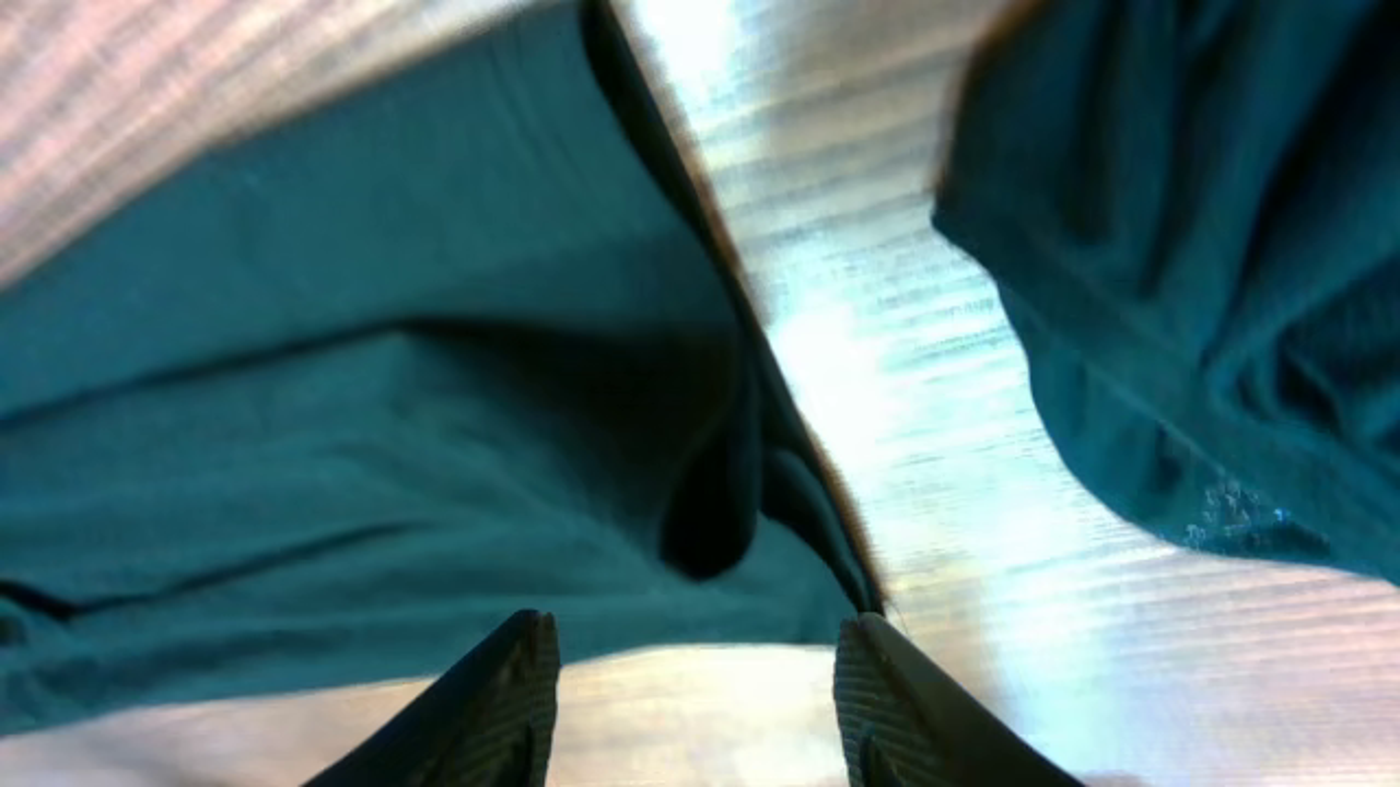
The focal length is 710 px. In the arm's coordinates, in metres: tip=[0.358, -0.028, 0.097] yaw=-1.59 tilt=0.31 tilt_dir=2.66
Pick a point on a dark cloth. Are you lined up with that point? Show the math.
Dark cloth: at (1169, 189)
Spot straight below the gripper: (755, 260)
Offset right in the image ≈ 0.072 m
Offset up in the image ≈ 0.035 m
Image right, in the arm's axes = (cos(yaw), sin(yaw)) = (cos(-1.59), sin(-1.59)) = (-0.019, -1.000)
Image up, in the arm's axes = (-sin(yaw), cos(yaw)) = (1.000, -0.019)
Move = offset right · image right + offset up · image up = 0.072 · (-0.019, -1.000) + 0.035 · (1.000, -0.019) = (0.034, -0.073) m
Goal = tip + move = (0.358, -0.028) + (0.034, -0.073) = (0.392, -0.101) m
Distance to move = √(0.034² + (-0.073)²) = 0.081 m
Lined up (within 0.02 m)? 0.081 ≥ 0.02, so no
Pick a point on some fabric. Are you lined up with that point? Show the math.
Fabric: at (397, 405)
Spot straight below the gripper: (755, 260)
Offset right in the image ≈ -0.103 m
Offset up in the image ≈ -0.052 m
Image right, in the arm's axes = (cos(yaw), sin(yaw)) = (cos(-1.59), sin(-1.59)) = (-0.019, -1.000)
Image up, in the arm's axes = (-sin(yaw), cos(yaw)) = (1.000, -0.019)
Move = offset right · image right + offset up · image up = -0.103 · (-0.019, -1.000) + (-0.052) · (1.000, -0.019) = (-0.050, 0.104) m
Goal = tip + move = (0.358, -0.028) + (-0.050, 0.104) = (0.308, 0.076) m
Distance to move = √((-0.050)² + 0.104²) = 0.115 m
Lined up (within 0.02 m)? 0.115 ≥ 0.02, so no
